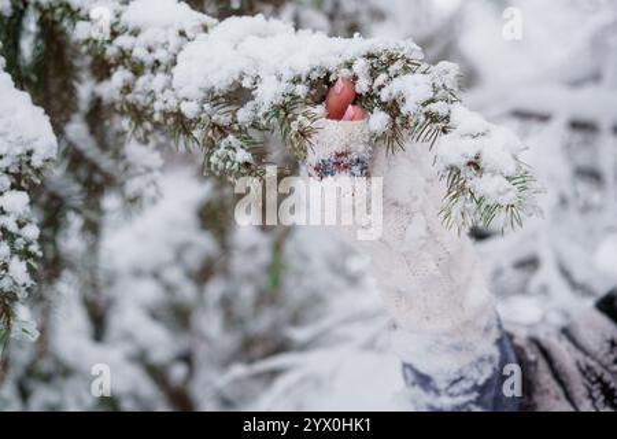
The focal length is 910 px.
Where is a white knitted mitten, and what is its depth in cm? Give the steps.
Position in the image: (416, 255)
Opposite edges: (350, 124), (479, 379)
Apparent size = √((479 − 350)² + (379 − 124)²) = 286 px
True size ≈ 27.0 cm
Depth = focal length × true size / apparent size = 910 × 27.0 / 286 = 85.9 cm
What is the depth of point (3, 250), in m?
0.754
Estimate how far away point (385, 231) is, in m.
0.833
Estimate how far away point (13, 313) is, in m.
0.765
